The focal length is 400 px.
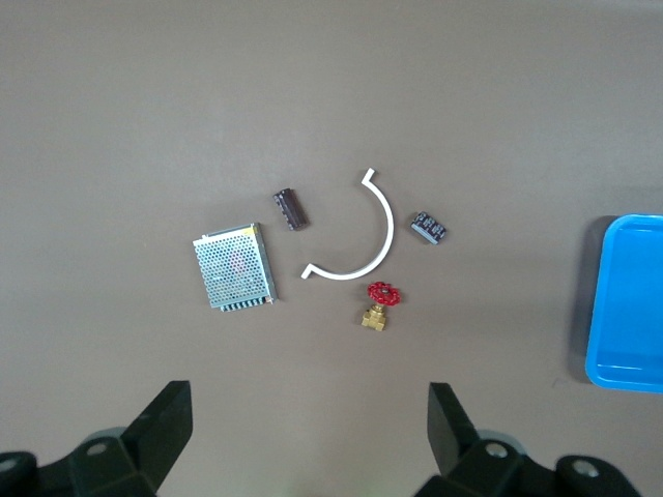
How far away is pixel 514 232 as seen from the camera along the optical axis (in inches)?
24.12

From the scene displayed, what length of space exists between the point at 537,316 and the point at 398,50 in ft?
1.509

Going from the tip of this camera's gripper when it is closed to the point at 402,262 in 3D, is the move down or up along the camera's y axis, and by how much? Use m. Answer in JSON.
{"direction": "up", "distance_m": 0.047}

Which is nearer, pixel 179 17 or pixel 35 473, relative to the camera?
pixel 35 473

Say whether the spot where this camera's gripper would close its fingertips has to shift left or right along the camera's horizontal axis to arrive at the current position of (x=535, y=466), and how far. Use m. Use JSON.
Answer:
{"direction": "right", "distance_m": 0.064}

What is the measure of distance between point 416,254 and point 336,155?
198 millimetres

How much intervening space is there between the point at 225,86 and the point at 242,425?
56.3cm

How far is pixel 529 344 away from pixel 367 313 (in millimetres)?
263

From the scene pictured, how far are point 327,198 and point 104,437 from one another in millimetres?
540

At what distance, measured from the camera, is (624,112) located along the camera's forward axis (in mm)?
579

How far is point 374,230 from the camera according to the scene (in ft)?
2.069

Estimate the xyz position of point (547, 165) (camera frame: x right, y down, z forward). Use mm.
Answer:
(318, -131, 596)

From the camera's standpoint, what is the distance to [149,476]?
121 millimetres

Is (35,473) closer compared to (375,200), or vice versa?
(35,473)

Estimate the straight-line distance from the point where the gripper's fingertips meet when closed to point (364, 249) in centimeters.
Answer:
48.0

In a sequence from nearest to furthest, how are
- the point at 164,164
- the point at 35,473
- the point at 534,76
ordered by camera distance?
the point at 35,473
the point at 534,76
the point at 164,164

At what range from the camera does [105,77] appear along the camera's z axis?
0.635 meters

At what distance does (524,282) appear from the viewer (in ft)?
2.038

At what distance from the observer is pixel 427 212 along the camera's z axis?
0.620 metres

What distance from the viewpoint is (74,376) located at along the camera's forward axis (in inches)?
27.90

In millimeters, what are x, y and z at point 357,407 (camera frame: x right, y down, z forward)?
(39, 259, 672)

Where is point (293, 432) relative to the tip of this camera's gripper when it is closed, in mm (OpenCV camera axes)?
(-60, 246, 524)

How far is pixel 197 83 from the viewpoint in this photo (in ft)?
2.048

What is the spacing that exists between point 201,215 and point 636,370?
2.381 feet

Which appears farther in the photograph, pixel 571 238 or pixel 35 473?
pixel 571 238

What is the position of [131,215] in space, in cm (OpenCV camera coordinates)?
(-33.7, -6.1, 66.1)

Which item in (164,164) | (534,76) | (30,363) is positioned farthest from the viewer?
(30,363)
